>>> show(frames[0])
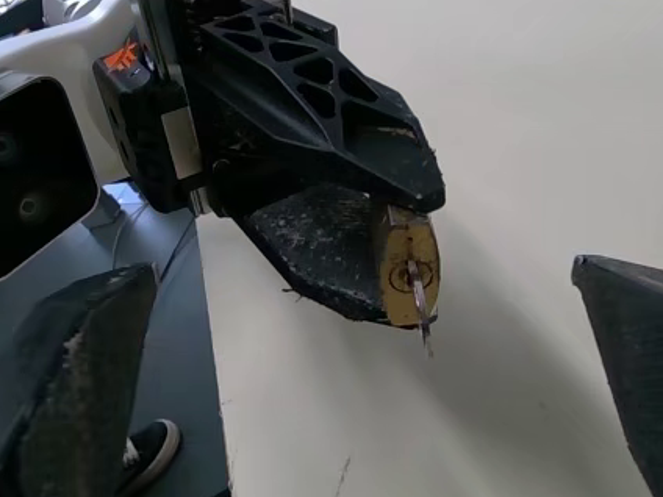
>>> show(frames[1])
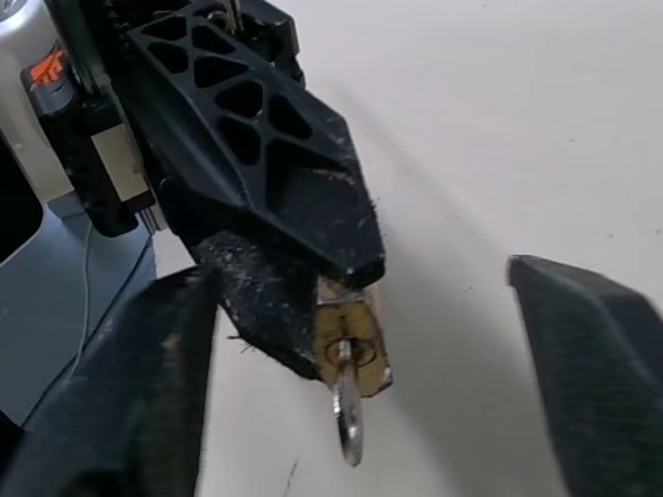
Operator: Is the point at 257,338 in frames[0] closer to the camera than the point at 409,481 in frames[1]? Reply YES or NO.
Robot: NO.
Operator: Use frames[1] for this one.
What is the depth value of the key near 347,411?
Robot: Approx. 93 mm.
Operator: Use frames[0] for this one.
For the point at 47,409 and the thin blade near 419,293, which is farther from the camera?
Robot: The thin blade near 419,293.
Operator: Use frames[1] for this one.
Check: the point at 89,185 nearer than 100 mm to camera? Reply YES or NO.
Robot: NO.
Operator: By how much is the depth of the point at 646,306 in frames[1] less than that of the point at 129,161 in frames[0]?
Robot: 87 mm.
